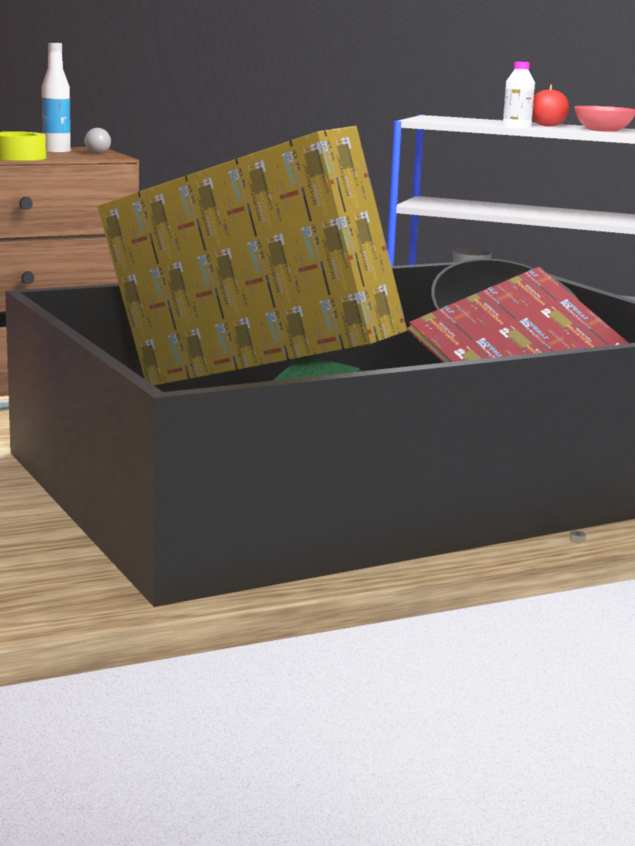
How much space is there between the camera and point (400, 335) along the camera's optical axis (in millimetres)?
1546

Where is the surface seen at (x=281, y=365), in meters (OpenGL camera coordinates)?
(-0.040, 0.064, -1.482)

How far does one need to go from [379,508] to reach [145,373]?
1.143 feet

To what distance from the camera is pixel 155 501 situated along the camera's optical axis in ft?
3.321

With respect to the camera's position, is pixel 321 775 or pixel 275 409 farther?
pixel 321 775

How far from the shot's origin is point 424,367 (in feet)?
3.617

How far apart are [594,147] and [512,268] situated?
3258 millimetres

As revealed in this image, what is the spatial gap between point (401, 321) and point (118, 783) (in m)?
1.073

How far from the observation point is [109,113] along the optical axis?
5070 millimetres

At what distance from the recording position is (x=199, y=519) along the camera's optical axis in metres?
1.035

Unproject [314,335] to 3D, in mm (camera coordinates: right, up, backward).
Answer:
(-3, 79, -1199)

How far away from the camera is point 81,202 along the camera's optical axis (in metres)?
2.821

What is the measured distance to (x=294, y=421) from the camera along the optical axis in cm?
105.1

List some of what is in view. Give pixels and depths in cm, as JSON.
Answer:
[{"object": "nut", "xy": [577, 537], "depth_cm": 119.6}]

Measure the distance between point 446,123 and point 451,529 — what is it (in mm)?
1734

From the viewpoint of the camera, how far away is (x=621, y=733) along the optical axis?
7.160 ft

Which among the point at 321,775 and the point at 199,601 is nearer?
the point at 199,601

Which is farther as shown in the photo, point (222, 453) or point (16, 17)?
point (16, 17)
